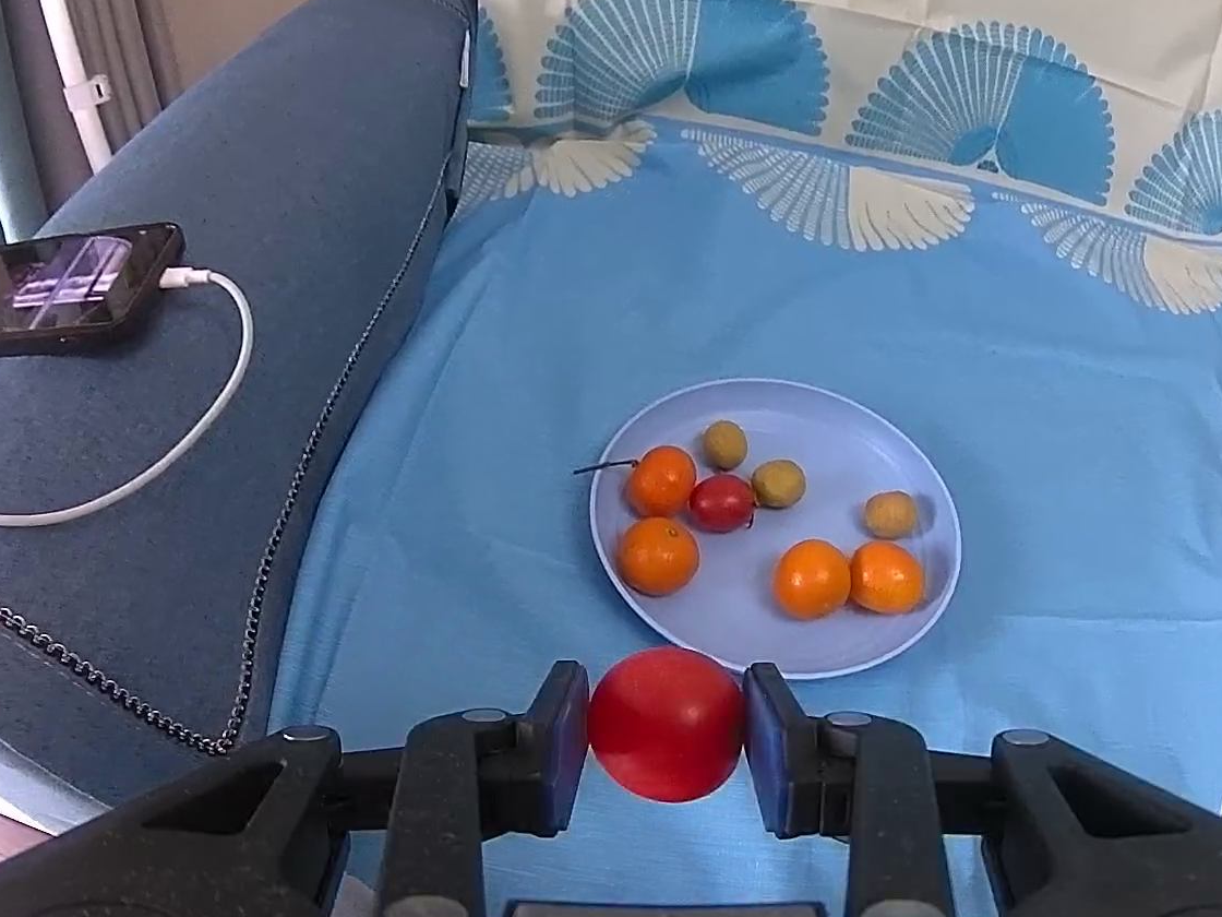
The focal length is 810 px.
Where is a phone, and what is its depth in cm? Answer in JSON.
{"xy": [39, 292], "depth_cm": 27.0}
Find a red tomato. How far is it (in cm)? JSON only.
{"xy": [667, 723], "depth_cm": 13.4}
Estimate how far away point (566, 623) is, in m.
0.38
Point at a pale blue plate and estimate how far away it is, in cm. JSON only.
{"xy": [901, 455], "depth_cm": 45.4}
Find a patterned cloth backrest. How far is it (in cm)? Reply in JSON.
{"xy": [912, 30], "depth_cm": 60.7}
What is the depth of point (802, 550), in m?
0.39
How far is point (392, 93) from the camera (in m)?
0.50
